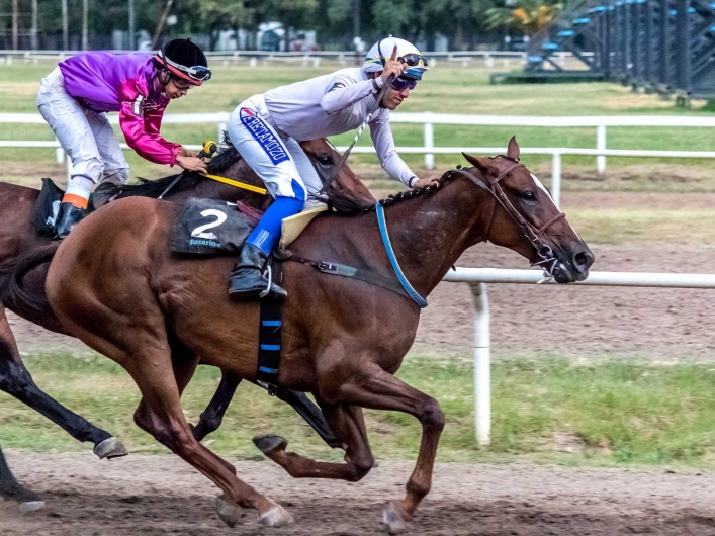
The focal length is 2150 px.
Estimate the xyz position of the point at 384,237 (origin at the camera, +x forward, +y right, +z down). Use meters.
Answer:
(9.01, 0.11, -0.13)

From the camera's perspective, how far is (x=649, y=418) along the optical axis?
36.9 ft

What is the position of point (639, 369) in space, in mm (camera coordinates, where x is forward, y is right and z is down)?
(12427, 1630, 587)

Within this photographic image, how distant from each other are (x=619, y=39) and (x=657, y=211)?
41.5 meters

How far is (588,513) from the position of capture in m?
9.09

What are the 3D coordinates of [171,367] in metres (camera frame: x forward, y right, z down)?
(9.08, -0.78, 0.42)

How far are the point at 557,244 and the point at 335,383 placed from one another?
1048 millimetres

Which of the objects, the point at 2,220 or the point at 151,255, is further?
the point at 2,220

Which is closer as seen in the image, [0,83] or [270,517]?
[270,517]

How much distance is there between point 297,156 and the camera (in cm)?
1038

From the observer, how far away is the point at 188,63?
10380 mm

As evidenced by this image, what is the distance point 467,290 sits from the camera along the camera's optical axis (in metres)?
16.6

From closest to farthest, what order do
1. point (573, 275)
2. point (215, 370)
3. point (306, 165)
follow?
point (573, 275)
point (306, 165)
point (215, 370)

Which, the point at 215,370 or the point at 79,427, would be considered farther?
the point at 215,370

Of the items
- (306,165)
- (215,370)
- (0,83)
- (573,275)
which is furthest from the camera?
(0,83)

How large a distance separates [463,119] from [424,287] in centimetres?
1702

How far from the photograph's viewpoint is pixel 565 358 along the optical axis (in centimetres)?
1300

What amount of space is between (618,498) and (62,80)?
380 centimetres

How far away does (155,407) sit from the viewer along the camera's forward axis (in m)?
9.04

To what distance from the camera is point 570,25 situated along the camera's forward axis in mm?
70082

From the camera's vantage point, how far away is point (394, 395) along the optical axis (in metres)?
8.41

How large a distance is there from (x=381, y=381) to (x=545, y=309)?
22.4 feet

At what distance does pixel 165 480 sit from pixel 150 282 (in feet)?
5.11
